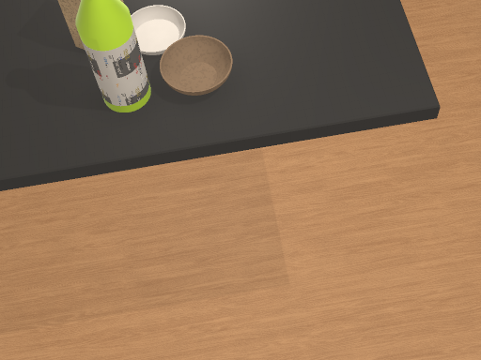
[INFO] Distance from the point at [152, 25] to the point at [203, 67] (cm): 11
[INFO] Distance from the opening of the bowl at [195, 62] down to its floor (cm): 3
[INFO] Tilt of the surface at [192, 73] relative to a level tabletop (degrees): 0
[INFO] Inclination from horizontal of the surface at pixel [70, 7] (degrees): 90
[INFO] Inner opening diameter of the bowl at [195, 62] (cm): 9
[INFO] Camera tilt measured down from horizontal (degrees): 59
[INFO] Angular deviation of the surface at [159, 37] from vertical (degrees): 90
